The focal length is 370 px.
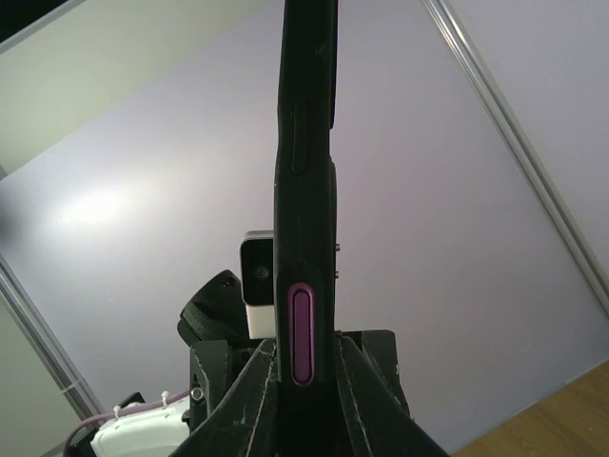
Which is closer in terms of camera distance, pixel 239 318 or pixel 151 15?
pixel 239 318

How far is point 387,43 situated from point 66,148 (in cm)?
68.4

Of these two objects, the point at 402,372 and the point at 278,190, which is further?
the point at 402,372

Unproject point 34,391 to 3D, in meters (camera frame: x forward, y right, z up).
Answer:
(0.784, -0.577, -0.344)

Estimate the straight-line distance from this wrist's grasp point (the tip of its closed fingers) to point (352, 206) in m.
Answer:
0.670

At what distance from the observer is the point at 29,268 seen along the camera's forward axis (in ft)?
2.494

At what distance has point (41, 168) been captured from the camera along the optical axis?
0.750 metres

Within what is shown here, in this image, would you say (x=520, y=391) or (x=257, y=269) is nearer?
(x=257, y=269)

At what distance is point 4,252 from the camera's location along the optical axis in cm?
75.9

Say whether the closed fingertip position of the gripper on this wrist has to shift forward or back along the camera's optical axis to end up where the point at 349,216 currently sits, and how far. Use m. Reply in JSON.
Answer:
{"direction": "forward", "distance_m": 0.659}

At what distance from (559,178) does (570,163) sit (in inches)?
1.85

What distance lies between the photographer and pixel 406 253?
0.758 meters

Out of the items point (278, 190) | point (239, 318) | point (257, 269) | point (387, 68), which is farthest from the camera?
point (387, 68)

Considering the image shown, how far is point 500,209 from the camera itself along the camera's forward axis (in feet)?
2.471

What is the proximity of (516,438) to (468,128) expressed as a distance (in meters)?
0.590

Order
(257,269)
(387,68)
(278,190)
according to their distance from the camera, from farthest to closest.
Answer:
(387,68) → (257,269) → (278,190)

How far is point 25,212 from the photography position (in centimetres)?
75.4

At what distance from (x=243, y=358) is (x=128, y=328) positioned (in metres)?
0.659

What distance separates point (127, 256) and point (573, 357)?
0.942 meters

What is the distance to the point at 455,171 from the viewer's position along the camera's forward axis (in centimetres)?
75.1

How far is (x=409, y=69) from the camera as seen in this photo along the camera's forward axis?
2.441 ft

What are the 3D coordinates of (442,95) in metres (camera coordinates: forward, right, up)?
(0.746, 0.276, 0.270)

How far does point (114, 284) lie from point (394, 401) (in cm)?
81.2

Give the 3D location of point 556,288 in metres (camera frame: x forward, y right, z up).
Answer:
(0.758, 0.515, -0.121)

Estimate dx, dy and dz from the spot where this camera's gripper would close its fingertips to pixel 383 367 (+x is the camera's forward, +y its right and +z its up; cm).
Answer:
(8.0, 3.6, -3.2)

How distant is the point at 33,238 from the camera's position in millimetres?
756

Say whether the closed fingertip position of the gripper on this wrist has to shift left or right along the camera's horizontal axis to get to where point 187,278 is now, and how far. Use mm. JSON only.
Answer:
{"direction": "left", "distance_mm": 241}
